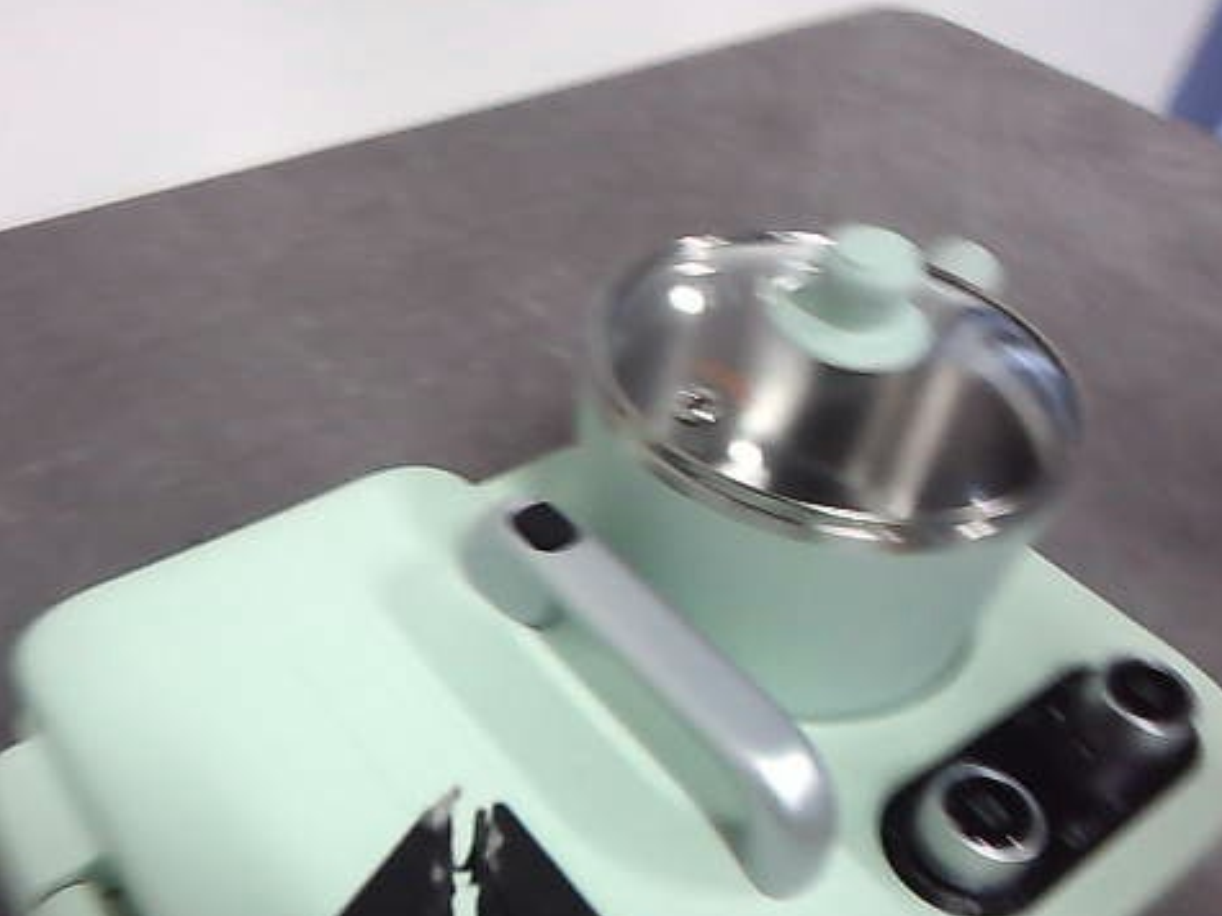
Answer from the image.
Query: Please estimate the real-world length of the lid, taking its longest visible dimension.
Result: 15.6 cm
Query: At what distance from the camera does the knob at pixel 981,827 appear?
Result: 34.1 cm
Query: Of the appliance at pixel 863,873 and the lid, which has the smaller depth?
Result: The appliance
